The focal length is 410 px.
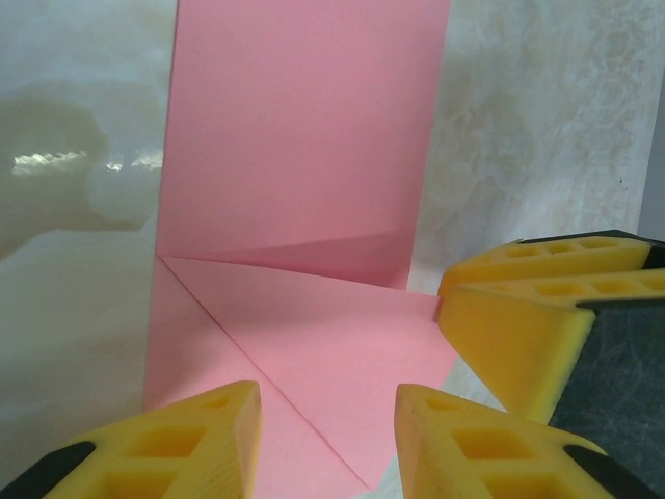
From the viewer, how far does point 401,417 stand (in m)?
0.087

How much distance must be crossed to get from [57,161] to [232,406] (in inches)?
2.18

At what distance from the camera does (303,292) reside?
121mm

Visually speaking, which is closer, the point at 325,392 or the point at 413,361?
the point at 325,392

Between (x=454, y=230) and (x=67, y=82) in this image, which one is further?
(x=454, y=230)

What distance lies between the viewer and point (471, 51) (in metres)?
0.163

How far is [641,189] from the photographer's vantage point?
0.459 m

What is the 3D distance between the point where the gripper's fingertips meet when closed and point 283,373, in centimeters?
3.1

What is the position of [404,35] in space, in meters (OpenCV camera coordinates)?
(0.026, -0.071, 0.133)

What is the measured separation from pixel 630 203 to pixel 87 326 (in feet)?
1.687

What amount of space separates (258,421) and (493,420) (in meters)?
0.050

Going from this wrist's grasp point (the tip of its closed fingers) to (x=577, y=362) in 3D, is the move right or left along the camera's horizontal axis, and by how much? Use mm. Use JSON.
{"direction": "right", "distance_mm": 53}

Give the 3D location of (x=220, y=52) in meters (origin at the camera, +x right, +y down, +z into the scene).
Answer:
(-0.024, -0.045, 0.091)

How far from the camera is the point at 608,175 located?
0.347 meters

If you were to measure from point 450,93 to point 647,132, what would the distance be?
0.406 m

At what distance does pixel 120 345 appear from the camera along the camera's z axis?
87 mm

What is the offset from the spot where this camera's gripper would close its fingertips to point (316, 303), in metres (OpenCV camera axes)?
(-0.004, -0.019, 0.031)

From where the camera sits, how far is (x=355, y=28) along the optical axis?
0.387ft

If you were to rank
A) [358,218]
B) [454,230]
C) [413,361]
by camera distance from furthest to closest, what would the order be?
[454,230] > [413,361] > [358,218]

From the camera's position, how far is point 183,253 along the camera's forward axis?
0.307 ft

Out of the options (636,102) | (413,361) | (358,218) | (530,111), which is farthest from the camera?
(636,102)

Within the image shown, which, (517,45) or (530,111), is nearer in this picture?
(517,45)

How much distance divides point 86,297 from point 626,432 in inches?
4.73

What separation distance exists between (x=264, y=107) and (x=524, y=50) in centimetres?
15.9

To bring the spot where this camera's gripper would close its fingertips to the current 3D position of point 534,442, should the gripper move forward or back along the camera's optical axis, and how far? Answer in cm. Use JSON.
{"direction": "back", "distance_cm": 2.9}

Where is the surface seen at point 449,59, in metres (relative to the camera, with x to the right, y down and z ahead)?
(0.047, -0.073, 0.154)

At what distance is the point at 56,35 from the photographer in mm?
70
